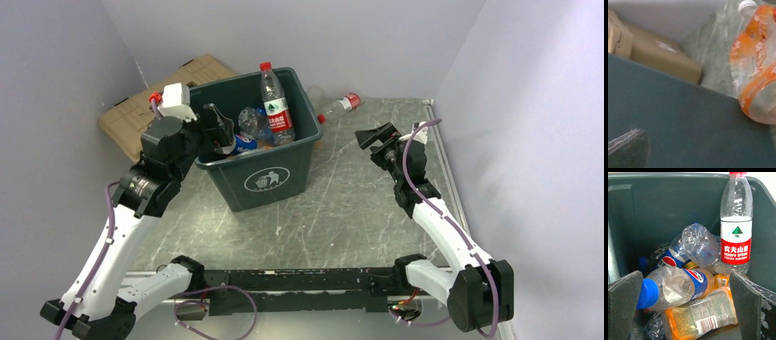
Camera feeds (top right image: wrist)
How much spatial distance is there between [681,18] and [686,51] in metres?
0.072

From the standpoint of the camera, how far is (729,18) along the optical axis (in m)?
0.640

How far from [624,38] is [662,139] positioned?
0.895 ft

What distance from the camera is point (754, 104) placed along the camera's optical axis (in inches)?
16.11

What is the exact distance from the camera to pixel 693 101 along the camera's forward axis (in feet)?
1.326

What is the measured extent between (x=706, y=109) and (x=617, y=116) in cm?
11.8

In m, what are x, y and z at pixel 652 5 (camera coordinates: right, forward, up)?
(-0.075, 0.717, 0.159)

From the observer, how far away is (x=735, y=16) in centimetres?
62.0

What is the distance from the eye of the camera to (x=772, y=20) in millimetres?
437

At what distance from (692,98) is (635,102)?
0.262ft

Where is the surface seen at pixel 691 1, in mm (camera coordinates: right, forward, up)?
(1, 692, 164)

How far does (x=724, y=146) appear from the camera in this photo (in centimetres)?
38.6

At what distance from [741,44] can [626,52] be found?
190 millimetres

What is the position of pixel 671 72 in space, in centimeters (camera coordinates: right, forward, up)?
(-3.4, 63.1, 2.1)

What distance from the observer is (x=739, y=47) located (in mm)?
495

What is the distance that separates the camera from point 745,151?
1.308 feet

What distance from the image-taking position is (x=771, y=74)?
0.385 meters
